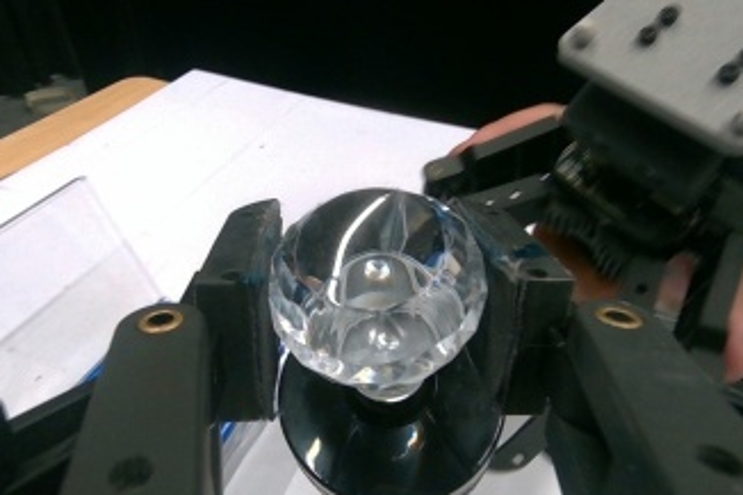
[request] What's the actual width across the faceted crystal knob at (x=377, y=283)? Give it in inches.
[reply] 1.5 inches
